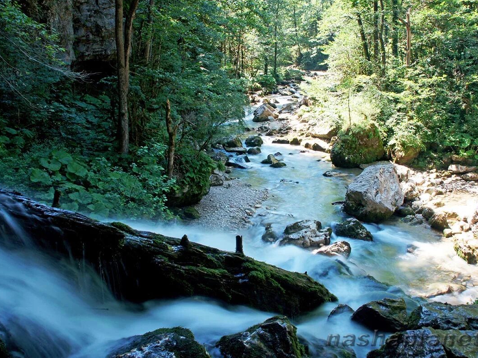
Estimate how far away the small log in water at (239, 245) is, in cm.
550.4
